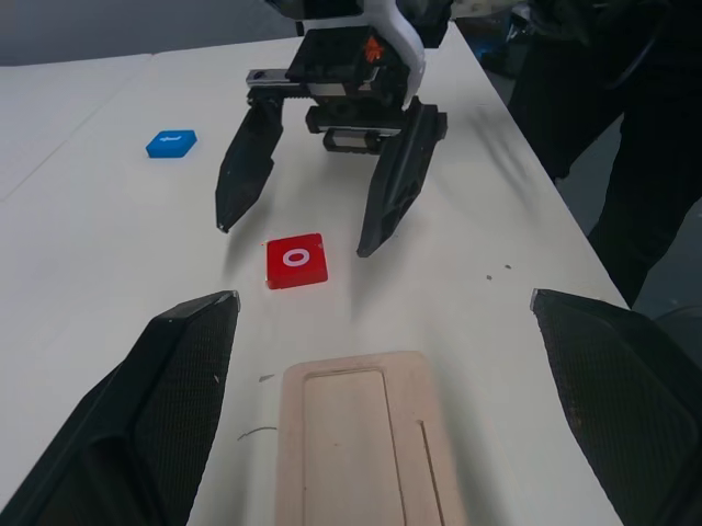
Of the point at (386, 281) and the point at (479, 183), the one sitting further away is the point at (479, 183).
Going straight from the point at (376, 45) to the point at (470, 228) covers 0.126 m.
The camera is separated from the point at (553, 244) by 0.252 m.
